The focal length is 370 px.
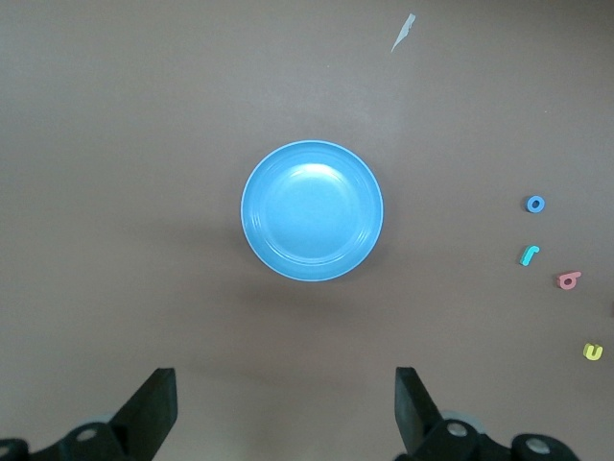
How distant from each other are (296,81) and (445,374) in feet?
1.634

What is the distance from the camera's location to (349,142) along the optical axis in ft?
1.716

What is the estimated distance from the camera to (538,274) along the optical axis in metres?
0.560

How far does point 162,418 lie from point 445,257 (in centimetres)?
49.0

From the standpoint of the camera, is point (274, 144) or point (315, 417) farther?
point (315, 417)

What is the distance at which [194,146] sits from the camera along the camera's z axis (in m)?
0.523

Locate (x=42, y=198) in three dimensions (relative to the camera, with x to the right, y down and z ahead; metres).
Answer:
(-0.389, -0.053, 0.536)

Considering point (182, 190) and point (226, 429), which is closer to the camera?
point (182, 190)

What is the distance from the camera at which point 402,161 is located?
528 millimetres

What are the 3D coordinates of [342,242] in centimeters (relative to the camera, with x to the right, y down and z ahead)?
(4.8, 1.1, 54.1)

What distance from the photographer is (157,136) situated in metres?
0.520

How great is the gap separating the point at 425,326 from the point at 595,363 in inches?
11.17

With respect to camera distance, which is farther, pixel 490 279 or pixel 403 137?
pixel 490 279

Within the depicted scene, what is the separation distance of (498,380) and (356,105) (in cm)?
48.4

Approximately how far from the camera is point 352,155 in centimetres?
50.1

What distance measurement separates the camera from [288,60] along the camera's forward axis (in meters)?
0.502

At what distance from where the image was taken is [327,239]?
21.29 inches

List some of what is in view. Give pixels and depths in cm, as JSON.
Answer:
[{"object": "blue plate", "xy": [312, 212], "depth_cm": 53.4}]
